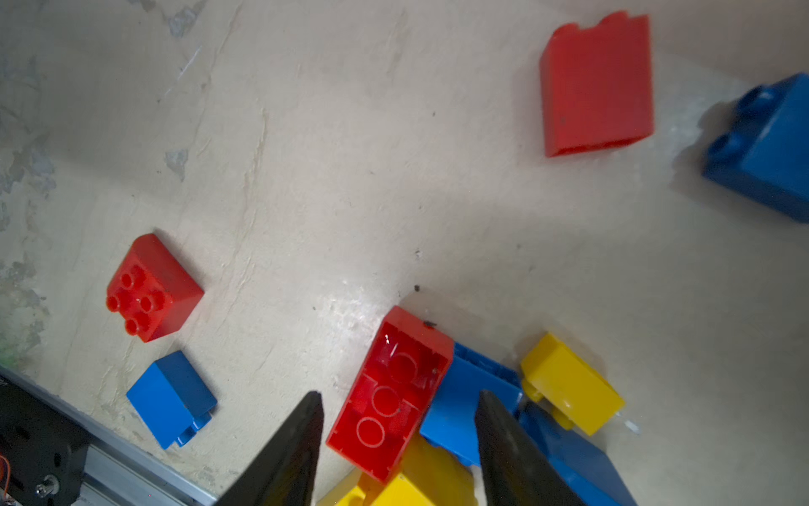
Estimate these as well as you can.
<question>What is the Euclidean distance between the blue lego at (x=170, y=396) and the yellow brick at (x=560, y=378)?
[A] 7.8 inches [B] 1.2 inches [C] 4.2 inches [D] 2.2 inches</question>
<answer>A</answer>
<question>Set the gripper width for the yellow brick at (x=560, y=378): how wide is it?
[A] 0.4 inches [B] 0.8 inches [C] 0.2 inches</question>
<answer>B</answer>
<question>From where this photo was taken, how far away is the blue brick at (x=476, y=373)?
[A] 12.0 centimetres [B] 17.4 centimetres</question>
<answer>A</answer>
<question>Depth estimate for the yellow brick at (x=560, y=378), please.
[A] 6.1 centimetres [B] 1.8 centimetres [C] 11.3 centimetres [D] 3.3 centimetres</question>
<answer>C</answer>
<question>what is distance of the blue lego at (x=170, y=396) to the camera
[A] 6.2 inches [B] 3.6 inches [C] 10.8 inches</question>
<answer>A</answer>
